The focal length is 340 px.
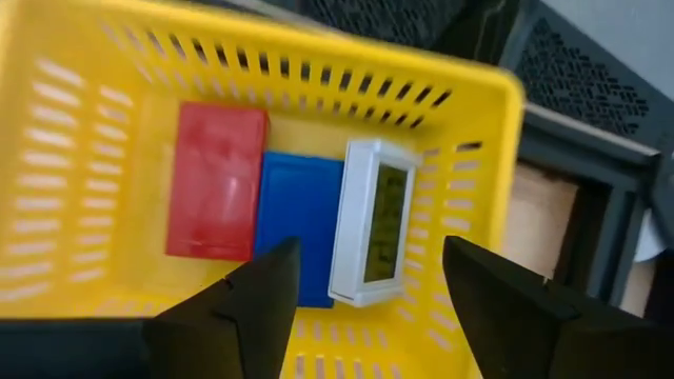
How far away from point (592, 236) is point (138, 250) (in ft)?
0.68

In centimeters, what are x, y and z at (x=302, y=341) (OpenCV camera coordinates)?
(-1.5, 6.3, 14.0)

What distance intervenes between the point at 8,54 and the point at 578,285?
230mm

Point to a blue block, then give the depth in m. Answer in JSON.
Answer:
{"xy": [300, 215], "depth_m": 0.137}

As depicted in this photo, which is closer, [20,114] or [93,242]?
[20,114]

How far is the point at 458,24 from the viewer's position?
0.557 ft

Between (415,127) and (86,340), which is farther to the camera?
(415,127)

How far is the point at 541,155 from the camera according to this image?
157mm

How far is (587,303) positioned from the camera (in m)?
0.06

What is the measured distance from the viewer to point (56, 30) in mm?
103

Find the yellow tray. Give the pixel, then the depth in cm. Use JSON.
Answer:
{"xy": [315, 53], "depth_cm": 10.6}

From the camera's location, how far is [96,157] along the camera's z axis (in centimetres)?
12.9

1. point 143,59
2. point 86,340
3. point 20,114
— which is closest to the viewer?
point 86,340

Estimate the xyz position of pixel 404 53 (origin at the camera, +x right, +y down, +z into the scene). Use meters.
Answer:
(0.021, -0.042, 0.105)

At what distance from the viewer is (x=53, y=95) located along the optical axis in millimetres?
109

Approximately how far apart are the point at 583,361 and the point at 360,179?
3.50 inches

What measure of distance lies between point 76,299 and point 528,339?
14.8 centimetres

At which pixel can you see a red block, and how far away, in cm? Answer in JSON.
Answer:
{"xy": [216, 180], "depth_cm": 13.5}

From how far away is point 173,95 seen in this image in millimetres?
146

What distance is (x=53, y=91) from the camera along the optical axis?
10.9 cm
